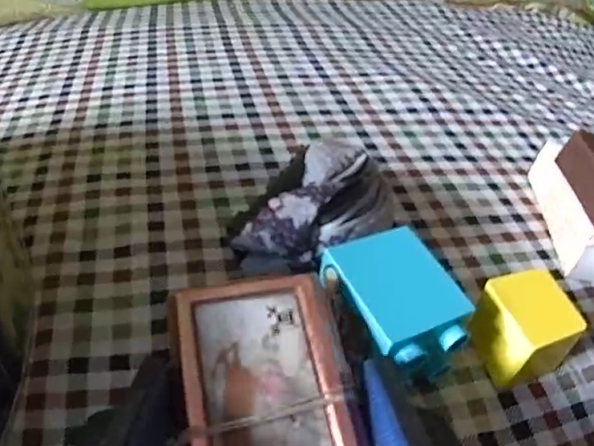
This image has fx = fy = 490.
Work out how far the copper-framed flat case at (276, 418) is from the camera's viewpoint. around 10.6 cm
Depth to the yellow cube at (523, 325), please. around 13.4 cm
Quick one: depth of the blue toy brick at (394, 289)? around 13.4 cm
